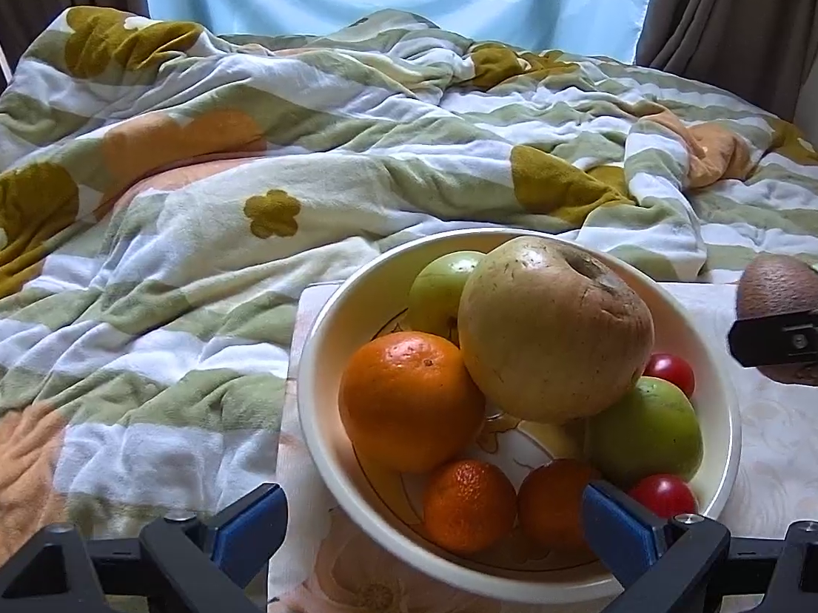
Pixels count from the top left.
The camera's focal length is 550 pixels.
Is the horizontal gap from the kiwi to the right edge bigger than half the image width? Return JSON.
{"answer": "no"}
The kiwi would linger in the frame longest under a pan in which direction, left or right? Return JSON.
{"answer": "right"}
